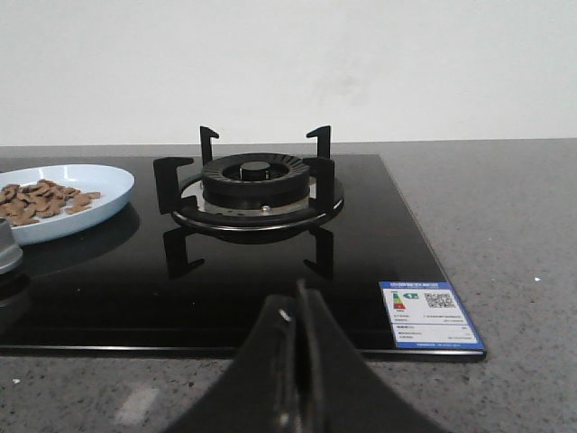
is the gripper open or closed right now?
it looks closed, with the dark blurry fingers together at the bottom middle.
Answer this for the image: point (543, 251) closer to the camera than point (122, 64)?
Yes.
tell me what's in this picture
a black glass gas stove with one burner sits on a speckled grey counter, with a pale dish of brown pieces on the left, a blue and white sticker at the front right corner and a dark gripper at the bottom.
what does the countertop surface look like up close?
it's grey and speckled, like granite.
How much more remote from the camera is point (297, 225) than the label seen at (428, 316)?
12.5 cm.
